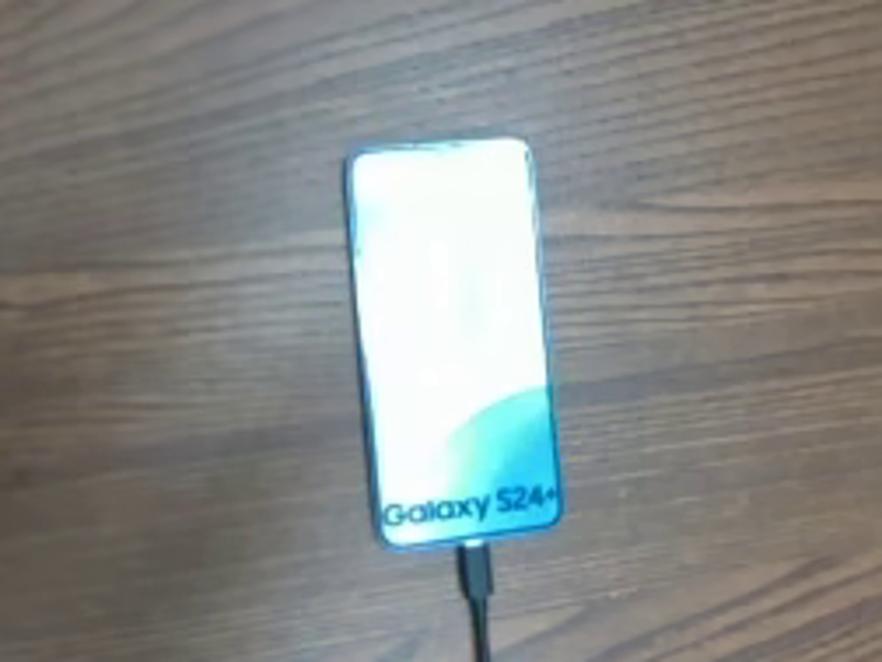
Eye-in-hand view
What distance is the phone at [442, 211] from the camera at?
Looks like 45.6 cm.

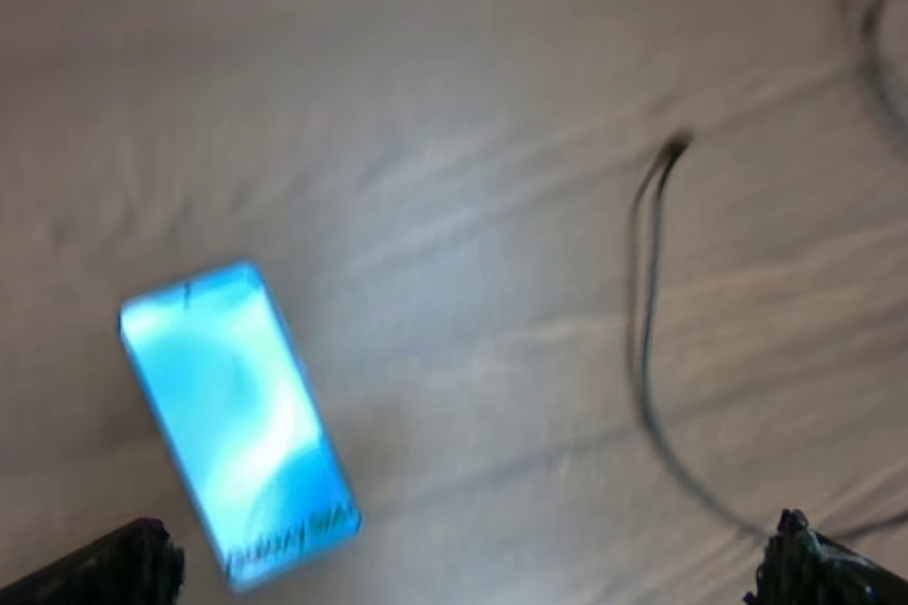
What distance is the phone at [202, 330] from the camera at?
Looks like 31.7 cm.

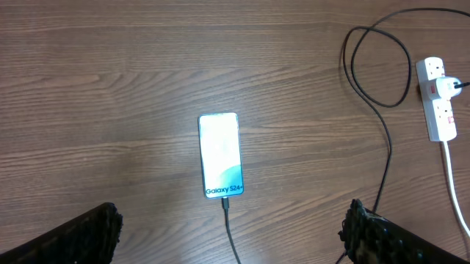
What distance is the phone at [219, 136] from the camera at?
Looks like 45.5 cm.

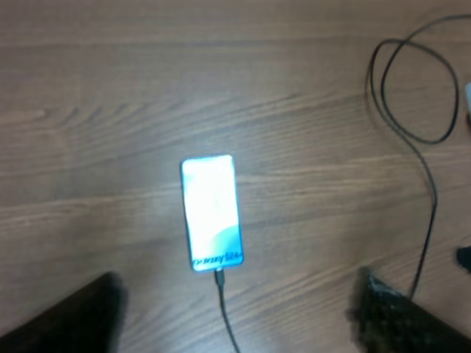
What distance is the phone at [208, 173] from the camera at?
Looks like 45.7 cm.

